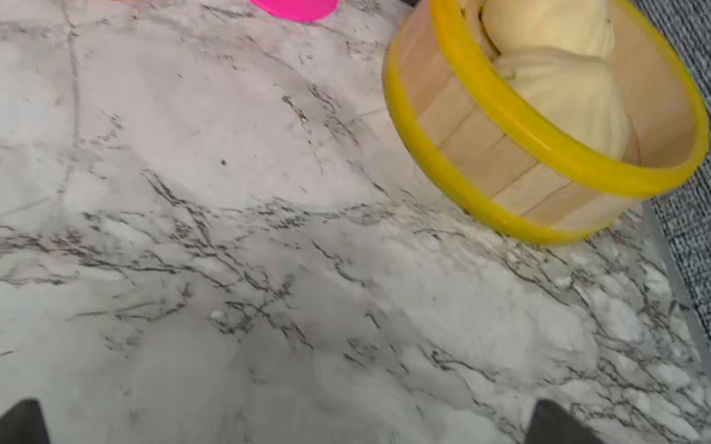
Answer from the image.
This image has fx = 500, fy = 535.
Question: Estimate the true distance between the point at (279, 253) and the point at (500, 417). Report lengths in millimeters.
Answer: 113 mm

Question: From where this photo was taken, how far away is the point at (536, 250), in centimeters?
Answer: 28.7 cm

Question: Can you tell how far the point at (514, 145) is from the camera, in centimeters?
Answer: 23.5 cm

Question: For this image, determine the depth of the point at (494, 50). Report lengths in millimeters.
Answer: 312 mm

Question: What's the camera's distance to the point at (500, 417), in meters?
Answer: 0.230 m

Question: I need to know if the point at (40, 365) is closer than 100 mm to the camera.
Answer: No

